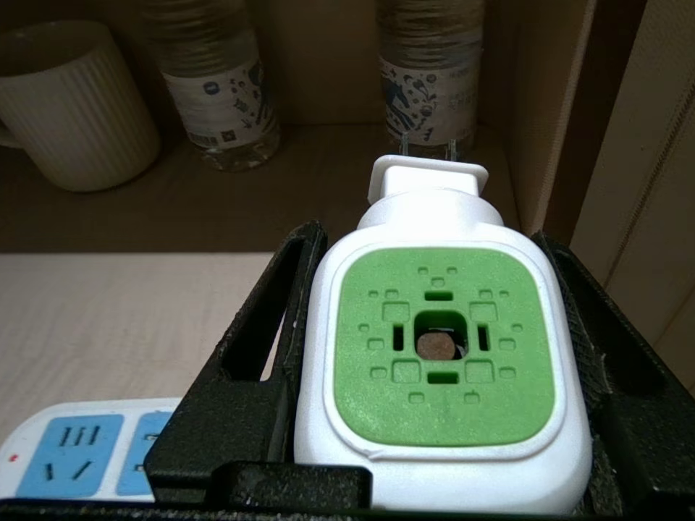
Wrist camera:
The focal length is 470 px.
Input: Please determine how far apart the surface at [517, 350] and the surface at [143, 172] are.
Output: 40.6 cm
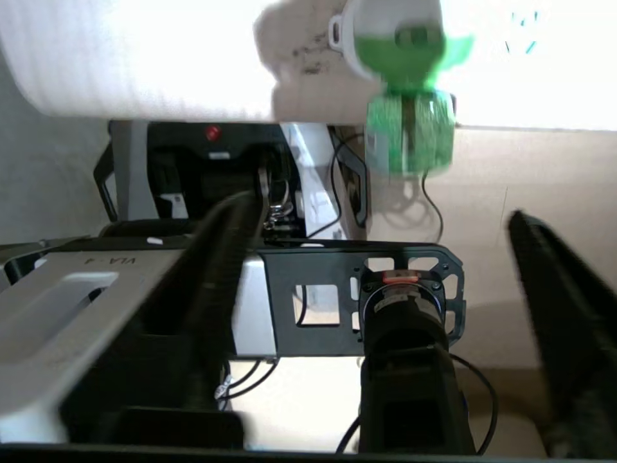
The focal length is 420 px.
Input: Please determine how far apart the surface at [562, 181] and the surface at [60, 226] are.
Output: 157.8 cm
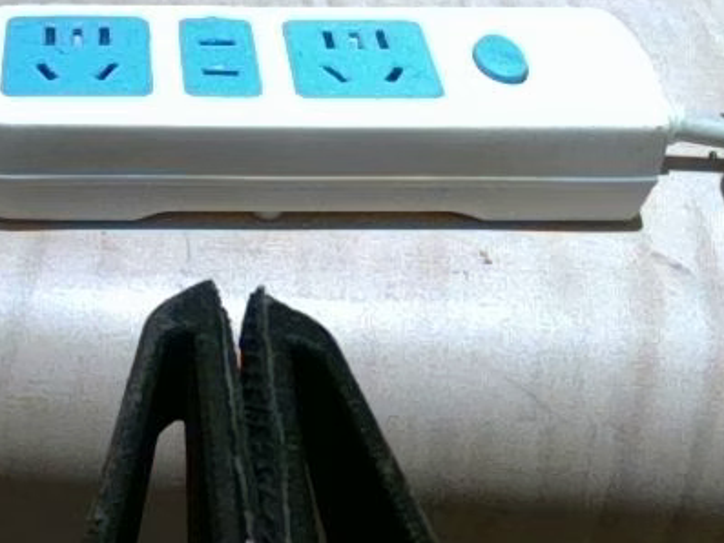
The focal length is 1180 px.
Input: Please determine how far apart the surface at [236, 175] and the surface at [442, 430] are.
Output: 6.9 cm
